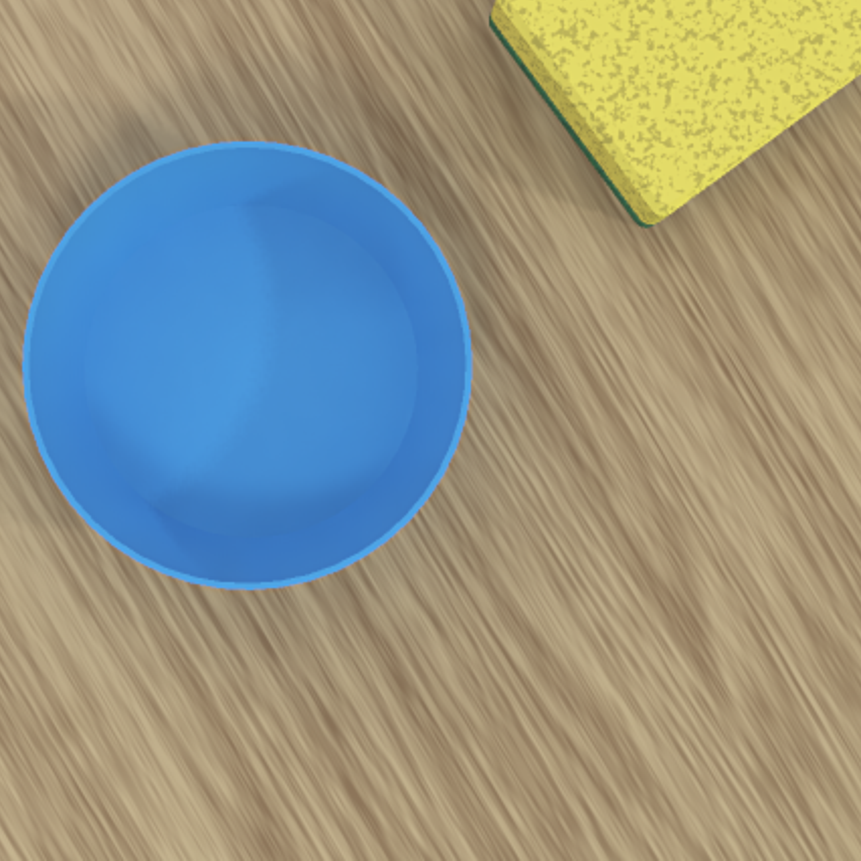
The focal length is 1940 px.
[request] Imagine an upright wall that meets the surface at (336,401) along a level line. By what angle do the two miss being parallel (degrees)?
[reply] 90 degrees
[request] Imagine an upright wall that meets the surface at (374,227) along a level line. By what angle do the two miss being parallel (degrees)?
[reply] 19 degrees
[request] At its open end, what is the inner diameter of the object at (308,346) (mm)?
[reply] 99 mm
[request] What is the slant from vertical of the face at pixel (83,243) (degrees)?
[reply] 17 degrees
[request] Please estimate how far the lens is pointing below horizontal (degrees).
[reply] 86 degrees
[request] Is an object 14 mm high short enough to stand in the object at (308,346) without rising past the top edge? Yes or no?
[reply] yes
